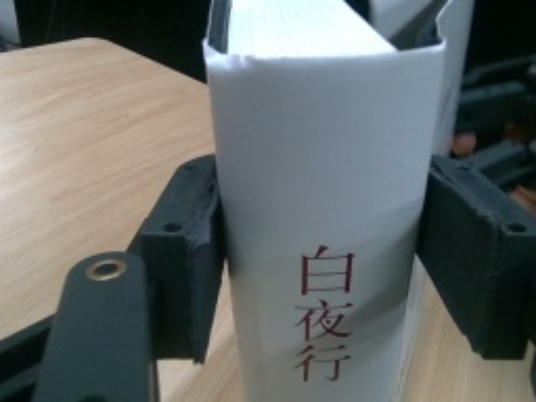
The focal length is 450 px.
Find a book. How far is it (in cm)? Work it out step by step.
Location: (323, 229)
Edge pixels: (218, 180), (423, 193)
Apparent span = √((423 - 218)² + (193 - 180)²) = 205 px
True span ≈ 3.8 cm
Distance = focal length × true span / apparent span = 450 × 3.8 / 205 = 8.3 cm
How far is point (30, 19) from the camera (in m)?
1.330
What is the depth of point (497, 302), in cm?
7.1
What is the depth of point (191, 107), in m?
0.506
